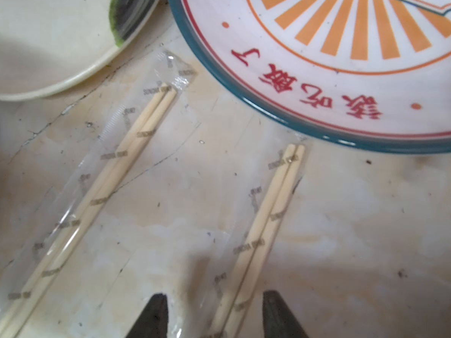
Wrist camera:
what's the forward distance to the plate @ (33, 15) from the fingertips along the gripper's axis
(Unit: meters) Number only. 0.119
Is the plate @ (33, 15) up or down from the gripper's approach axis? up
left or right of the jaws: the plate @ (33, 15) left
